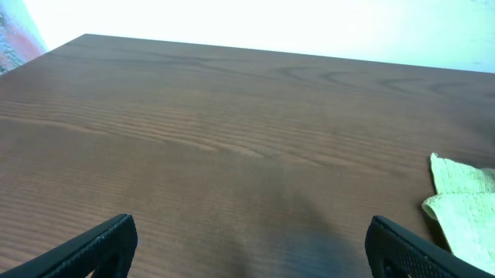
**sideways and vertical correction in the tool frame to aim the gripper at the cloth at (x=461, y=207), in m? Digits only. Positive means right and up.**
[0.231, -0.114]

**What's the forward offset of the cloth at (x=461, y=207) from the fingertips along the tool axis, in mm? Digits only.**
141

